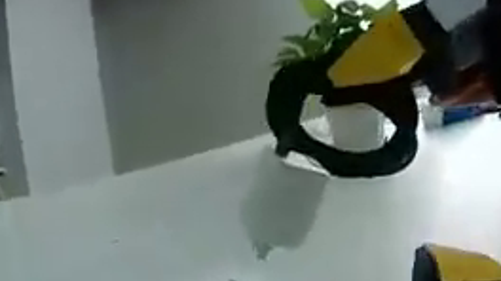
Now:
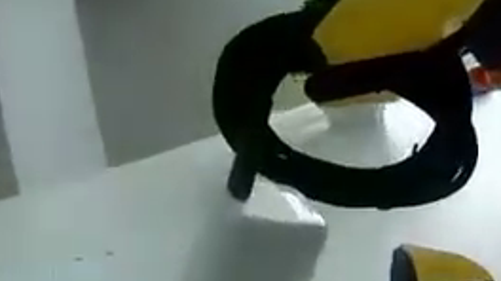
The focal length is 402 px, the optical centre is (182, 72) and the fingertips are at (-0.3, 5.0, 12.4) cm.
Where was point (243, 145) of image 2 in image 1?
[287, 139]
